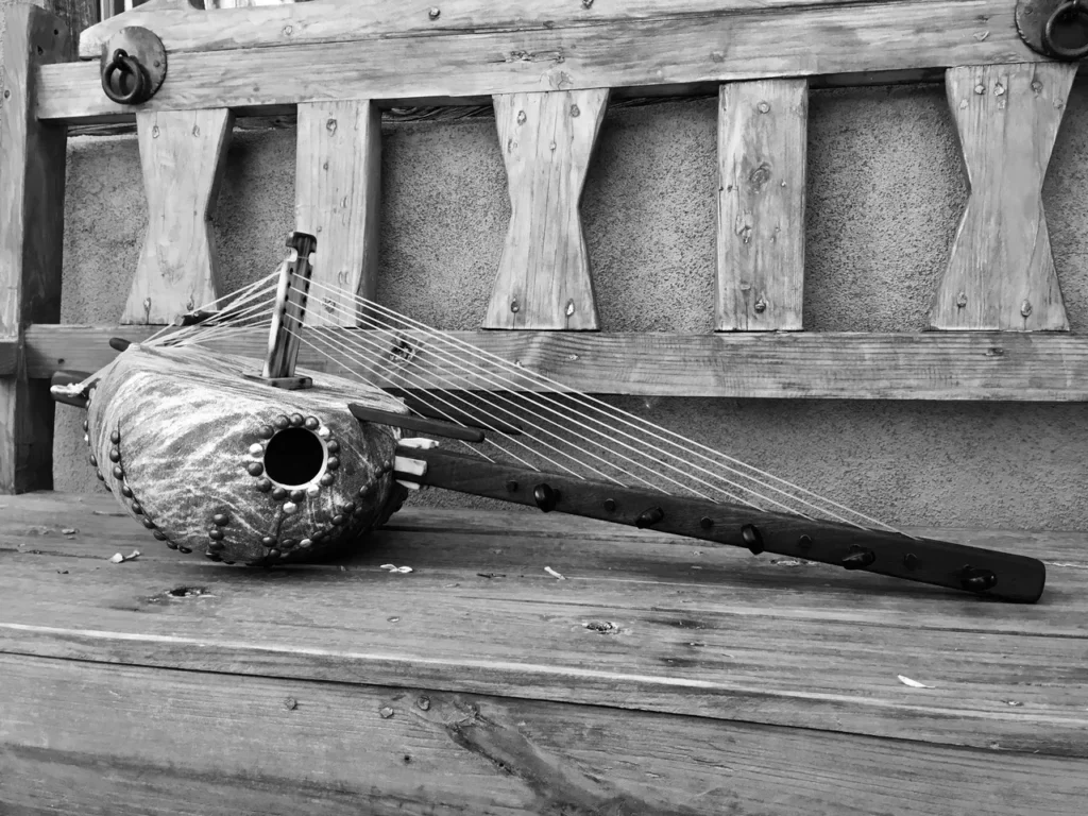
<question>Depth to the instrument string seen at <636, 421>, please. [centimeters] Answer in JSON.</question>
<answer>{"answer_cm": 139.6}</answer>
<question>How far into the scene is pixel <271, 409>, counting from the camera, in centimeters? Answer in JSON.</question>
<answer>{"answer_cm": 104.1}</answer>
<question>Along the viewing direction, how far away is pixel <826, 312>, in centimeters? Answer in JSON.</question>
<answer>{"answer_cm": 134.2}</answer>
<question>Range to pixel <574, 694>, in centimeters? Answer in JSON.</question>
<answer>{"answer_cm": 89.2}</answer>
